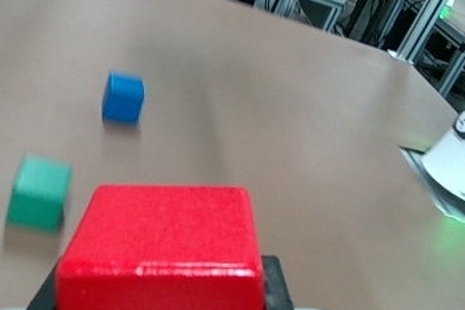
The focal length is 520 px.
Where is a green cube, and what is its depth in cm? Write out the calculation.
Pixel: (40, 188)
Endpoints: (32, 227), (46, 160)
Size in pixels = √((46 - 32)² + (227 - 160)²) = 68 px
Physical size ≈ 6.7 cm
Distance = focal length · physical size / size in pixels = 520 · 6.7 / 68 = 51.2 cm
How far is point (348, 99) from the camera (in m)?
1.14
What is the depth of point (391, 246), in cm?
70.5
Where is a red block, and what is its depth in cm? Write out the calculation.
Pixel: (159, 272)
Endpoints: (56, 294), (263, 294)
Size in pixels = 263 - 56 = 207 px
Physical size ≈ 4.6 cm
Distance = focal length · physical size / size in pixels = 520 · 4.6 / 207 = 11.6 cm
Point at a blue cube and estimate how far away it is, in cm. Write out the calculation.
Pixel: (125, 92)
Endpoints: (118, 122), (128, 75)
Size in pixels = √((128 - 118)² + (122 - 75)²) = 48 px
Physical size ≈ 6.9 cm
Distance = focal length · physical size / size in pixels = 520 · 6.9 / 48 = 74.8 cm
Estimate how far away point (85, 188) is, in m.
0.60
